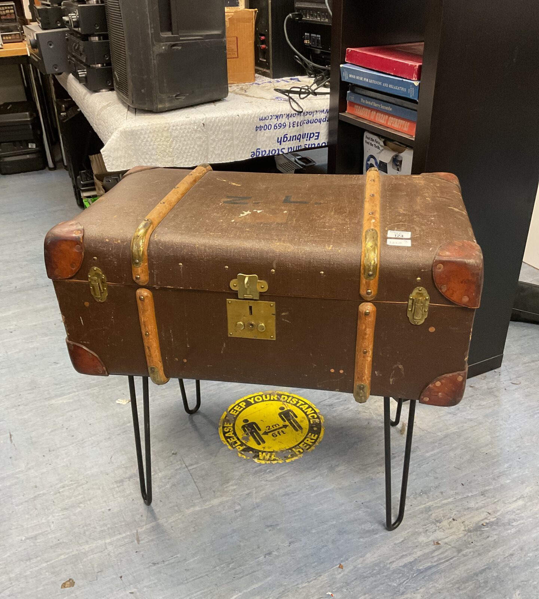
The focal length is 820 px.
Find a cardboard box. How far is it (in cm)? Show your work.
Position in the image: (240, 45)
Endpoints: (240, 10), (241, 82)
Apparent size = sqrt((241 - 240)^2 + (82 - 10)^2) = 72 px
Physical size: about 30.2 cm
Depth = focal length * physical size / apparent size = 820 * 30.2 / 72 = 343.9 cm
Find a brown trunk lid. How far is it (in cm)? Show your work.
Position in the image: (277, 231)
Endpoints: (85, 231), (472, 234)
Apparent size = sqrt((472 - 85)^2 + (234 - 231)^2) = 387 px
Physical size: about 90.4 cm
Depth = focal length * physical size / apparent size = 820 * 90.4 / 387 = 191.5 cm
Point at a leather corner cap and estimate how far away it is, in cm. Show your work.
Position in the image: (459, 272)
Endpoints: (453, 241), (466, 307)
Apparent size = sqrt((466 - 453)^2 + (307 - 241)^2) = 67 px
Physical size: about 14.7 cm
Depth = focal length * physical size / apparent size = 820 * 14.7 / 67 = 179.9 cm
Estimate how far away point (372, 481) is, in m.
2.398
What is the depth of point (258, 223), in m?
1.942
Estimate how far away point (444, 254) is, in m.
1.803
